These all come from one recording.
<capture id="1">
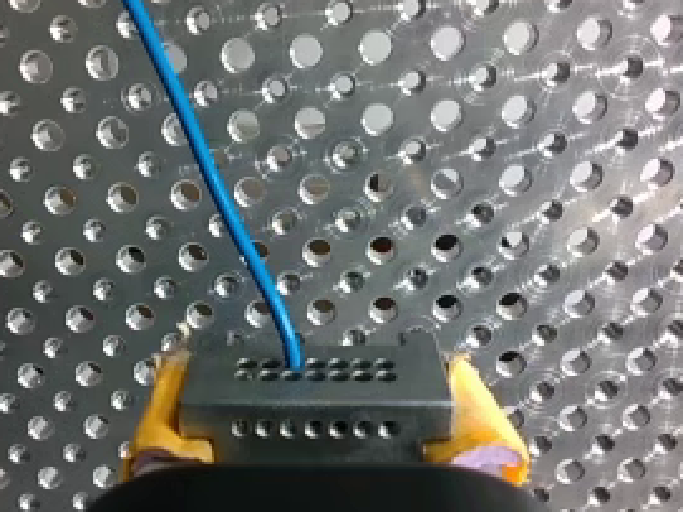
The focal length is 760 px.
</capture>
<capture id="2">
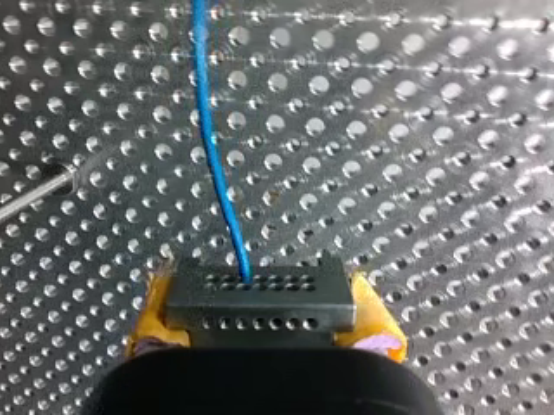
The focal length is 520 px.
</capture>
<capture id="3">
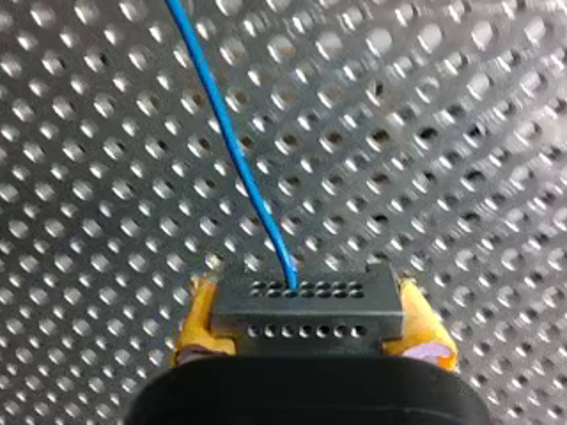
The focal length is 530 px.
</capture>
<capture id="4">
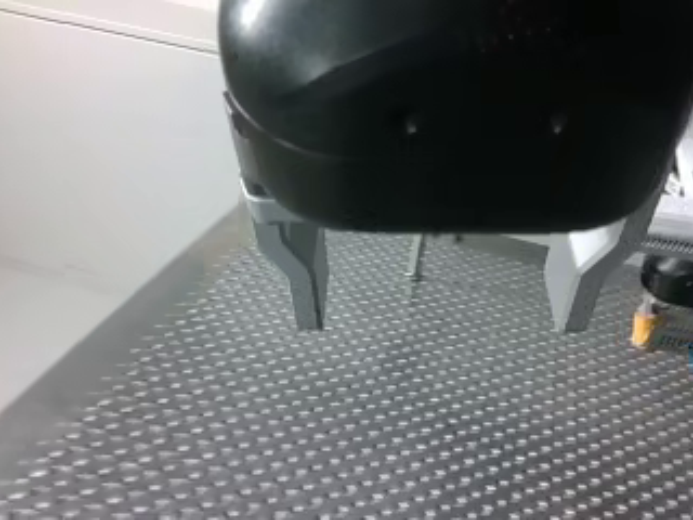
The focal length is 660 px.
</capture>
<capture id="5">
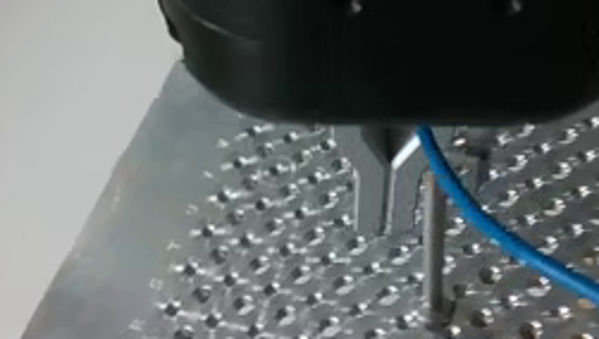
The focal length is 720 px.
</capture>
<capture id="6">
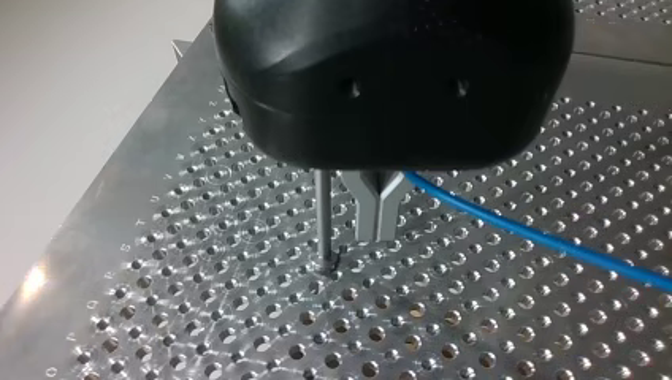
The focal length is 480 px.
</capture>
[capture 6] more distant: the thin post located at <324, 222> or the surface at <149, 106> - The surface at <149, 106>
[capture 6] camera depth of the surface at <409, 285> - 29 centimetres
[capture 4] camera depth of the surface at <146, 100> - 151 centimetres
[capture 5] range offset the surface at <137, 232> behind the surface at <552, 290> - 5 centimetres
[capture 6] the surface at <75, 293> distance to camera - 28 centimetres
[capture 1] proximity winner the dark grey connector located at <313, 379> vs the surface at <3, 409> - The dark grey connector located at <313, 379>
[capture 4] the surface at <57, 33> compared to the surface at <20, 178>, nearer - The surface at <57, 33>
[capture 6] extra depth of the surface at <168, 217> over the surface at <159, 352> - 5 centimetres
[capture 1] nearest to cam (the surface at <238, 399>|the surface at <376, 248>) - The surface at <238, 399>
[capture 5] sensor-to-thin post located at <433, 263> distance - 26 centimetres
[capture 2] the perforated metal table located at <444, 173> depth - 26 centimetres
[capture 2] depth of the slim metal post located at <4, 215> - 24 centimetres
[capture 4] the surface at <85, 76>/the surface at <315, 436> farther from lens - The surface at <85, 76>
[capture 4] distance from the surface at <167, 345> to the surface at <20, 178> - 131 centimetres
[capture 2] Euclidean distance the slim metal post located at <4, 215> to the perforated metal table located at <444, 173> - 21 centimetres
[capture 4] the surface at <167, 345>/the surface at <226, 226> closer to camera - The surface at <167, 345>
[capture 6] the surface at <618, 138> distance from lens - 36 centimetres
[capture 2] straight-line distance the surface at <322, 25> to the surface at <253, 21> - 3 centimetres
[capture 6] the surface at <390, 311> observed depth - 28 centimetres
